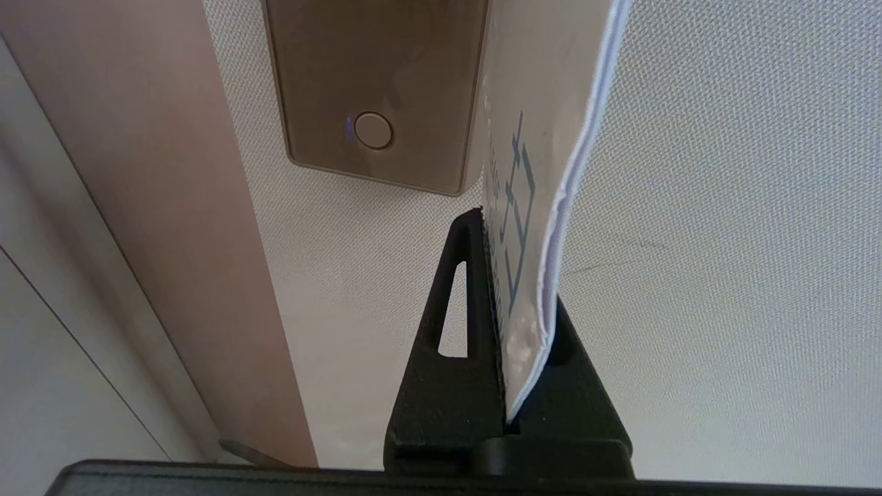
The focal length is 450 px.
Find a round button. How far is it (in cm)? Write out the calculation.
Pixel: (373, 131)
Edges: (373, 113), (373, 149)
Size in the image = 149 - 113 = 36 px
Actual size ≈ 1.3 cm
Depth = focal length × actual size / size in the image = 450 × 1.3 / 36 = 16.2 cm
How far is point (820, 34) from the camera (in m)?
0.127
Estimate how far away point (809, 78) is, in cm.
13.4
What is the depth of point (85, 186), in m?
0.470
